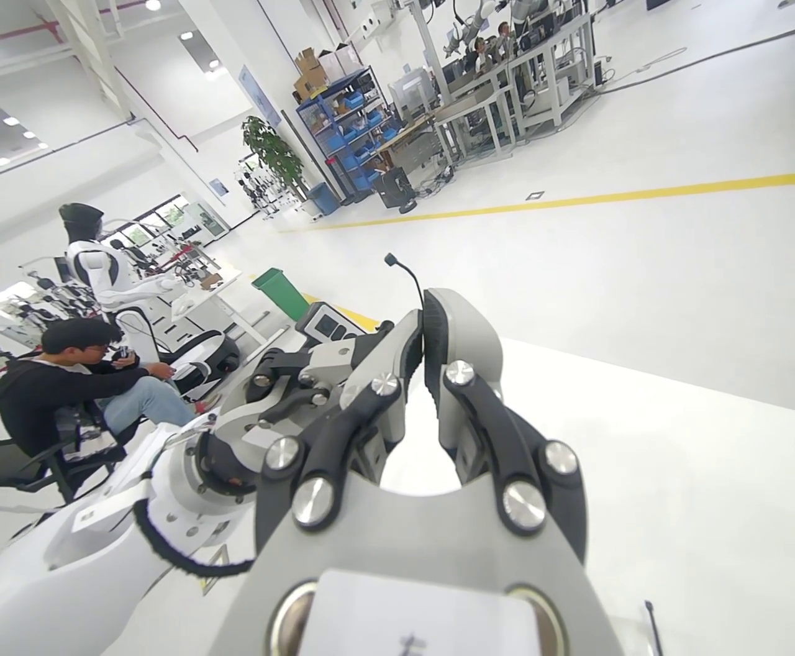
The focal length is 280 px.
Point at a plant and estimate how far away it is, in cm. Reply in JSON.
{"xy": [261, 137], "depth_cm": 472.5}
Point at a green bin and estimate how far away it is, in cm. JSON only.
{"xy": [271, 283], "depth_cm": 235.6}
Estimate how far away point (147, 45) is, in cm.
482.2
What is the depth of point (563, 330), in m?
1.276
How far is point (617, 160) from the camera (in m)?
2.120
